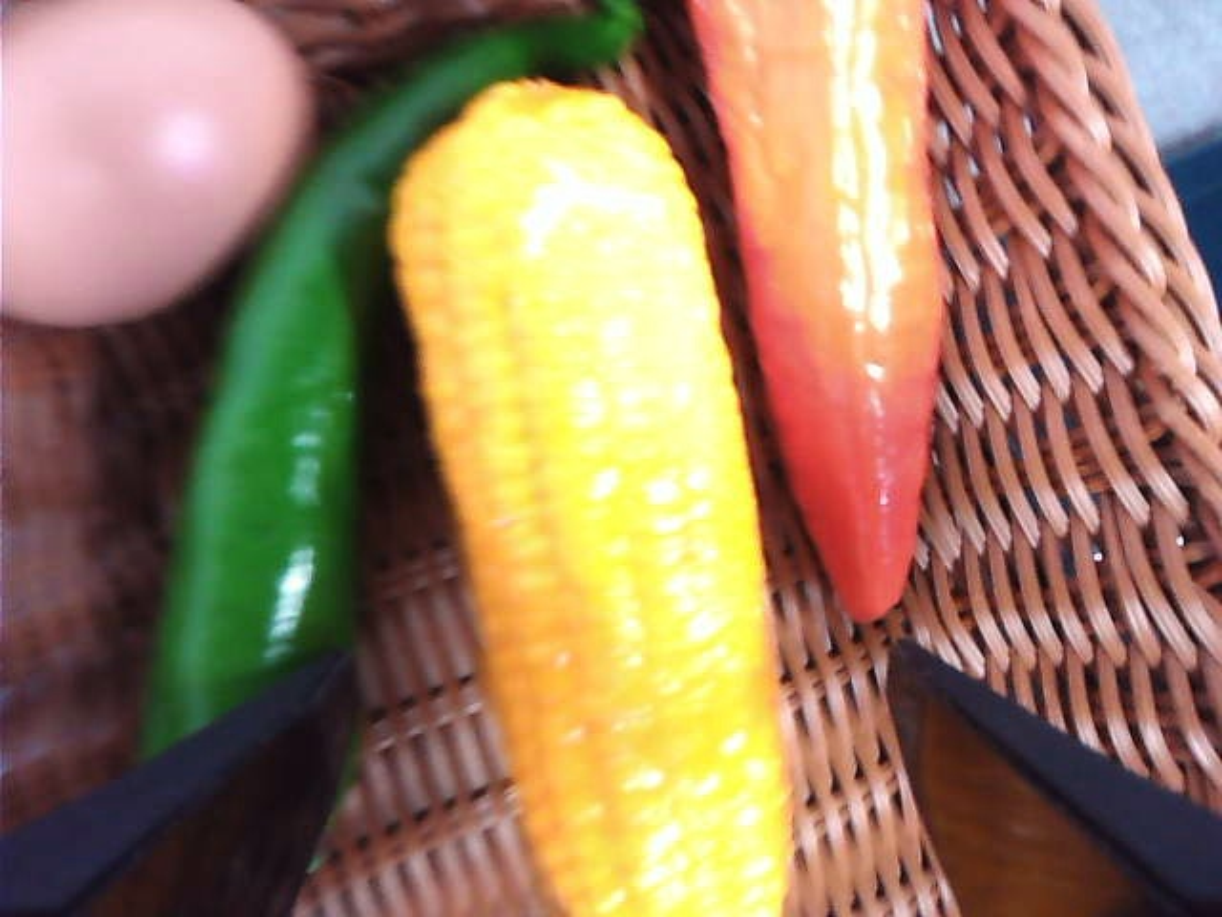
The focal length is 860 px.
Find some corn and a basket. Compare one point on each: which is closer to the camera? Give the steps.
Corn: at (548, 243), depth ≈ 11.9 cm
Basket: at (1066, 583), depth ≈ 14.5 cm
Comparison: 11.9 < 14.5
Closer to the camera: corn
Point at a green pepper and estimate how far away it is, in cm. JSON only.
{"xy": [260, 600], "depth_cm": 12.7}
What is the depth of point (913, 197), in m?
0.14
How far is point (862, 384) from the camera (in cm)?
14.2
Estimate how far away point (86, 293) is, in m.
0.14
